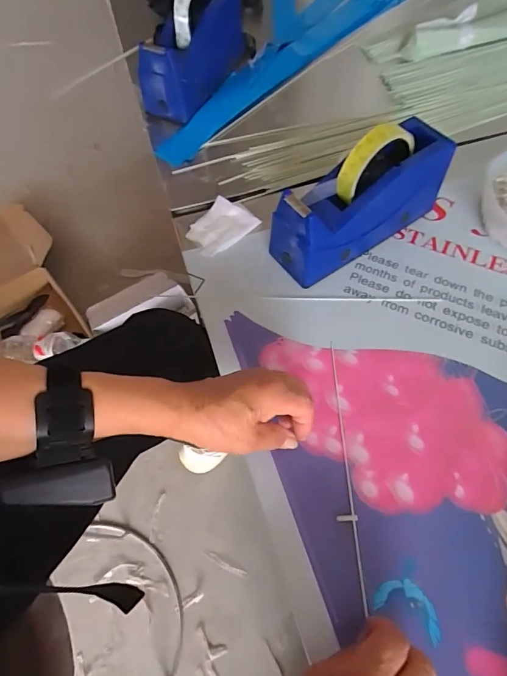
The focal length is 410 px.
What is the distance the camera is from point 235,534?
0.755m

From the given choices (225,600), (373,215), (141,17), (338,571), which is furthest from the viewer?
(141,17)

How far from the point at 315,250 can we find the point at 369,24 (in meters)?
0.536

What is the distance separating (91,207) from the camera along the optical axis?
3.780ft

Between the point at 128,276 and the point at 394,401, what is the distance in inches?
30.77

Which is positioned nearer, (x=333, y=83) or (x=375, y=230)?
(x=375, y=230)

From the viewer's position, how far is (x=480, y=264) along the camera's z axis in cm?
47.4

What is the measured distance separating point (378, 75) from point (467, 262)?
0.358 meters

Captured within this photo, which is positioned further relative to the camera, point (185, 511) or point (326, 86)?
point (185, 511)

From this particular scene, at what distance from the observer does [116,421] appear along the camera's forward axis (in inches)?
11.43

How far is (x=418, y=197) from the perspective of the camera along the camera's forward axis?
1.542 ft

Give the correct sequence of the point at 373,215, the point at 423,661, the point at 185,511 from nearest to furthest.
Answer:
the point at 423,661, the point at 373,215, the point at 185,511

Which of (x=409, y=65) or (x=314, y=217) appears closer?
(x=314, y=217)

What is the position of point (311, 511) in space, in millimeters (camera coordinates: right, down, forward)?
(50, 151, 359)

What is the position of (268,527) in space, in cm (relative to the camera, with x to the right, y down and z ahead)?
(2.7, 34.7, 75.3)

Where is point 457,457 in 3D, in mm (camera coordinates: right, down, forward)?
(185, 109, 373)

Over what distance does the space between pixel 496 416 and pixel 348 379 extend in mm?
140

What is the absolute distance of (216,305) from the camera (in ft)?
1.523

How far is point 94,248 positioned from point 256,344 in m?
0.823

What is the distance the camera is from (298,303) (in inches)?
18.02

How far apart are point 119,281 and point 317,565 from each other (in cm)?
83.3

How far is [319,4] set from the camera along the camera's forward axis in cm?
72.3

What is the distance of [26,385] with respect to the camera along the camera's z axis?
0.874ft
